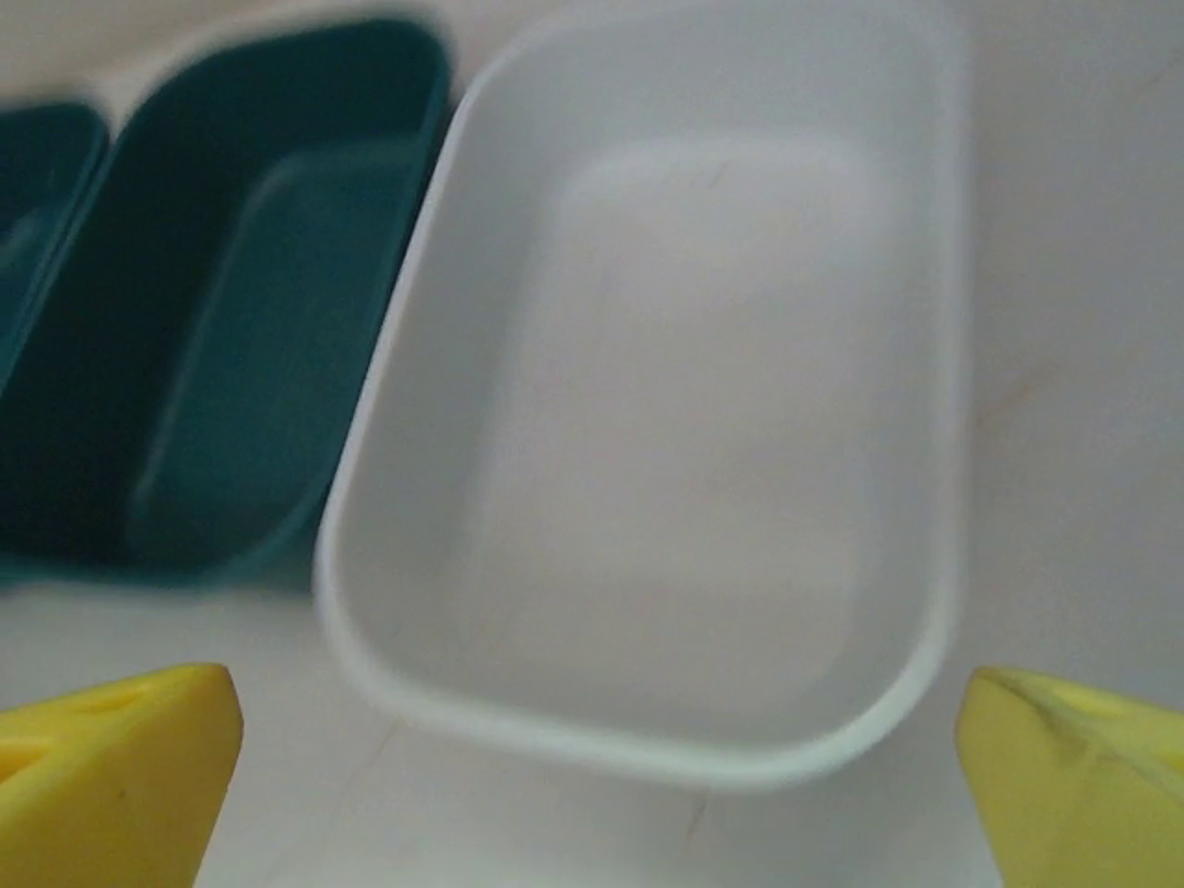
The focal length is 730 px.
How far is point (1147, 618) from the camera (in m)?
0.19
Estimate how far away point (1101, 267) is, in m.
0.23
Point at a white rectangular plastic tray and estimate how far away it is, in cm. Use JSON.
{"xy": [642, 528], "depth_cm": 24.1}
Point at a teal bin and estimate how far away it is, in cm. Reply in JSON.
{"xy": [191, 341], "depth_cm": 33.6}
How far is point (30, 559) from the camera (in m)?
0.23
